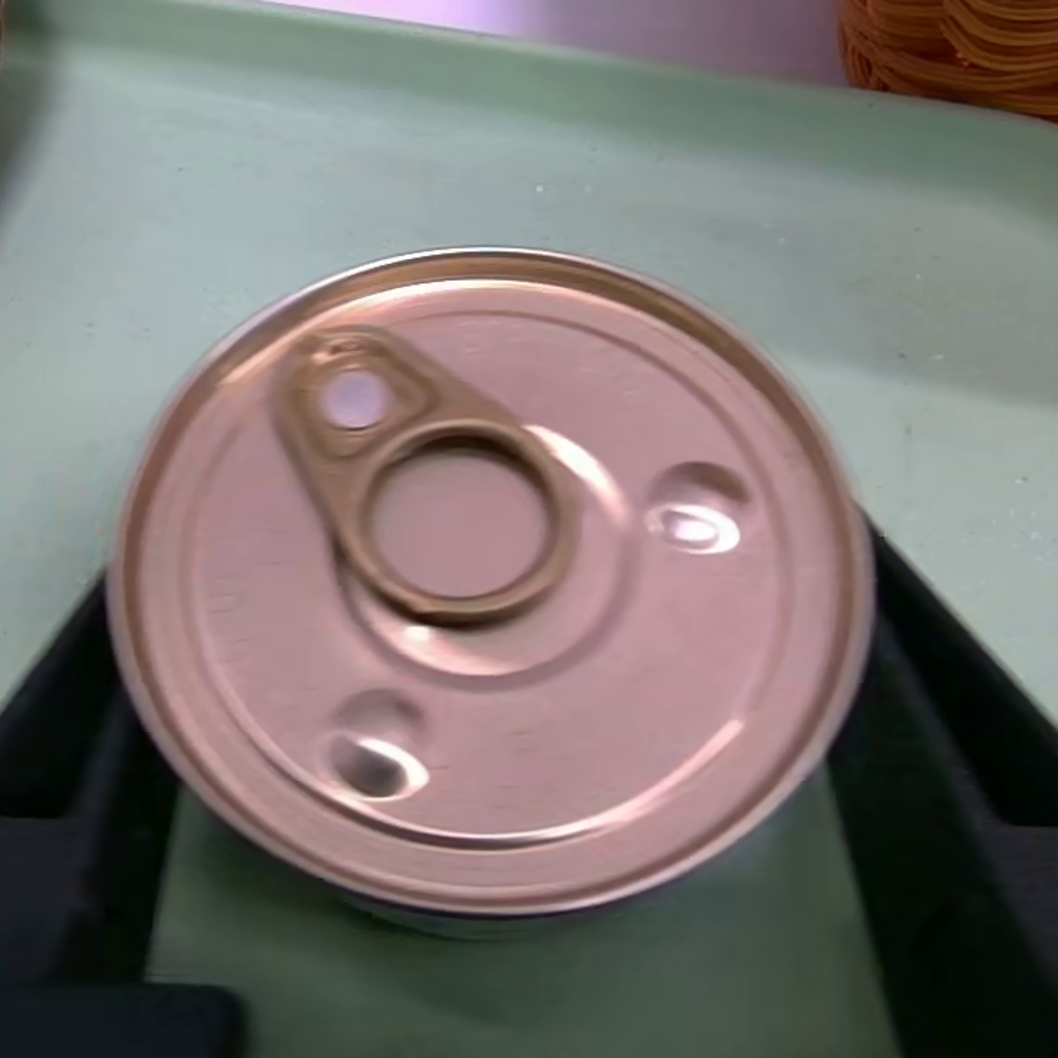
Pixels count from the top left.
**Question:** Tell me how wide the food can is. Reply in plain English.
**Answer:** The true width of the food can is 2.5 inches.

